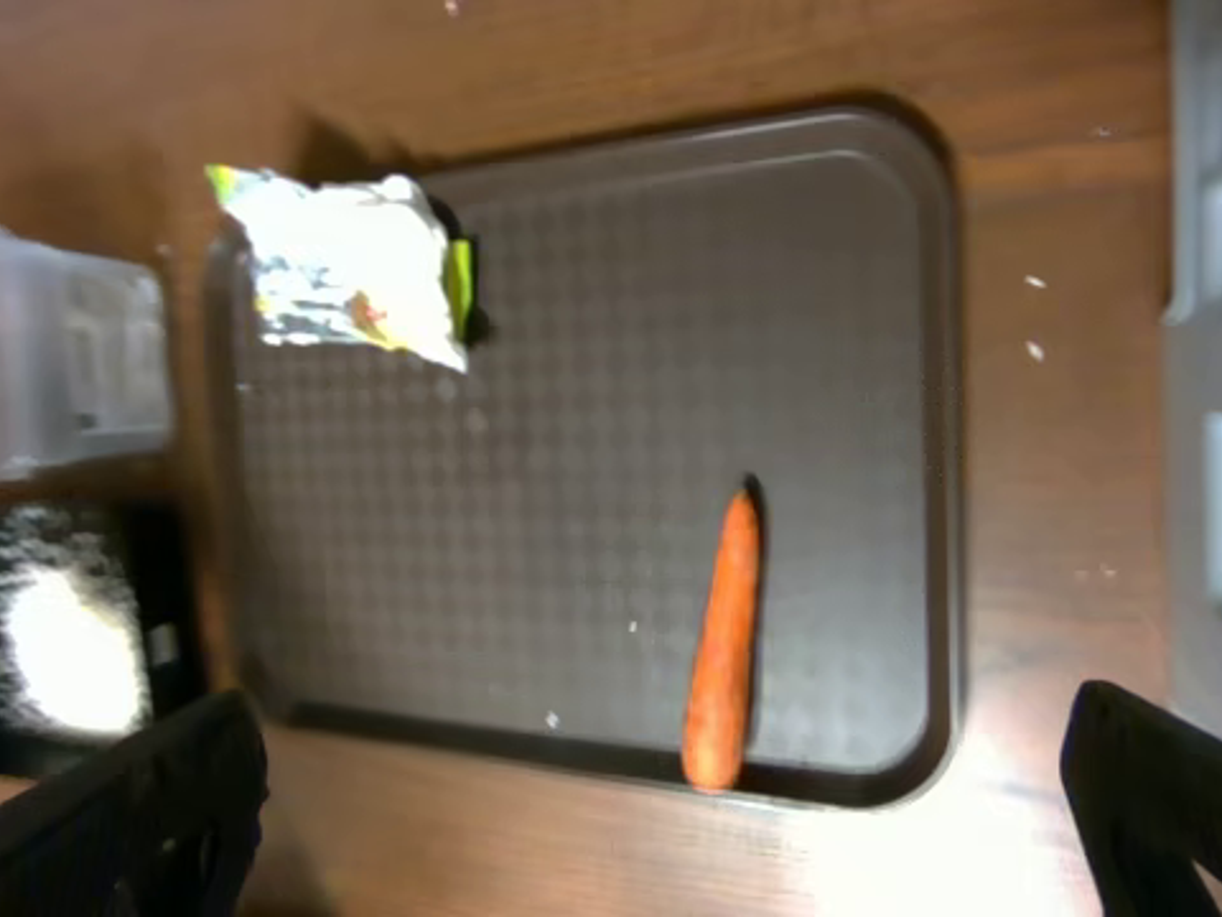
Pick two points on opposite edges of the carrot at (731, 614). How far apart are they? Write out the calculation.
Physical size ≈ 13.2 cm
Opposite edges: (706, 791), (748, 496)
Apparent size = √((748 - 706)² + (791 - 496)²) = 298 px
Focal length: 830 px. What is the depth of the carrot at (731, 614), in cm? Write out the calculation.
Depth = focal length × physical size / apparent size = 830 × 13.2 / 298 = 36.8 cm
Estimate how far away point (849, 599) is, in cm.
36.0
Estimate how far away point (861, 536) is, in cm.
35.6
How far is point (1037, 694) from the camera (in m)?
0.337
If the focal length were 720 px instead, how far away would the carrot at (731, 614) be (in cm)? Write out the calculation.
Depth = focal length × physical size / apparent size = 720 × 13.2 / 298 = 31.9 cm
